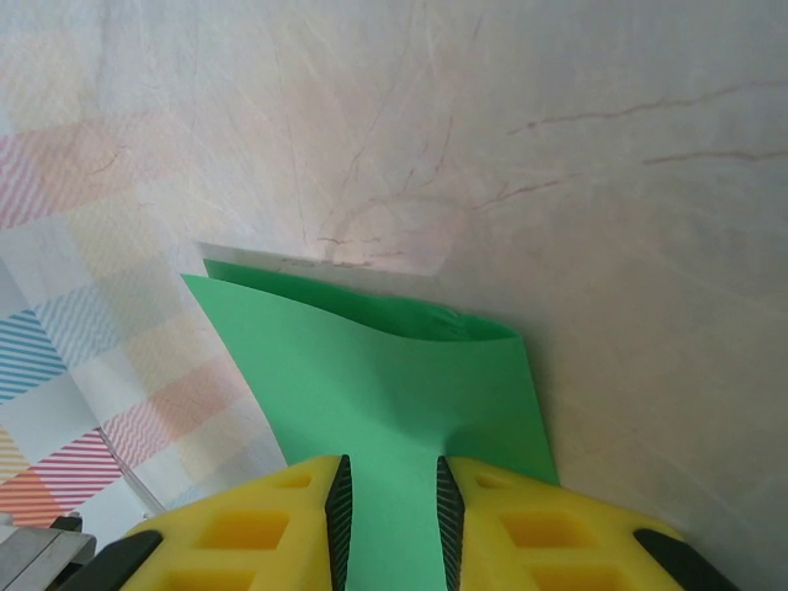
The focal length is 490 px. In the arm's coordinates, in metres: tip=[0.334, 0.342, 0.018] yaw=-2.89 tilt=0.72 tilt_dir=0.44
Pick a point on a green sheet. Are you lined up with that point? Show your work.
Green sheet: pixel (392, 382)
Spot straight below the gripper: (419, 456)
Offset right in the image ~ -0.006 m
Offset up in the image ~ 0.018 m
Image right, in the arm's axes = (cos(yaw), sin(yaw)) = (cos(-2.89), sin(-2.89)) = (-0.969, -0.249)
Image up, in the arm's axes = (-sin(yaw), cos(yaw)) = (0.249, -0.969)
Move = offset right * image right + offset up * image up = -0.006 * (-0.969, -0.249) + 0.018 * (0.249, -0.969) = (0.010, -0.016) m
New position = tip + move = (0.334, 0.342) + (0.010, -0.016) = (0.344, 0.326) m
Distance to move = sqrt(0.010**2 + (-0.016)**2) = 0.019 m
Lined up (within 0.02 m)? 0.019 < 0.02, so yes
